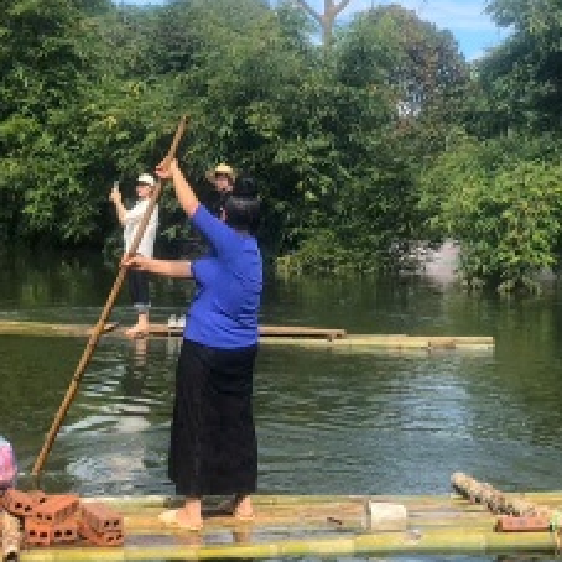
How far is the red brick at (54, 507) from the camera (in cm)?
554.3
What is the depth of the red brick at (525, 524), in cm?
593.8
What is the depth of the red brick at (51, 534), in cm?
550.8
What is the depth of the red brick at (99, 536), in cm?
555.1
